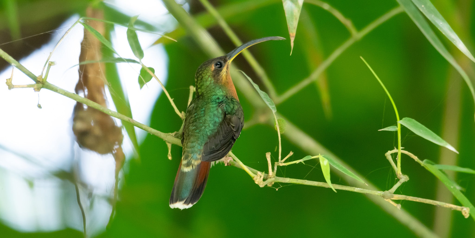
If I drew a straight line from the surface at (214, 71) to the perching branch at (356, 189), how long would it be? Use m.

approx. 0.118 metres

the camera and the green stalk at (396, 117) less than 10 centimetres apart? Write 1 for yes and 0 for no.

0

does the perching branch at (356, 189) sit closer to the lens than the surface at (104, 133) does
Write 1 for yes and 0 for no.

1

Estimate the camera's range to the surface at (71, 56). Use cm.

approx. 25.3 centimetres

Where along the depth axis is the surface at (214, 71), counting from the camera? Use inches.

approx. 9.9 inches

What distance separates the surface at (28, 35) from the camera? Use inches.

approx. 10.6 inches

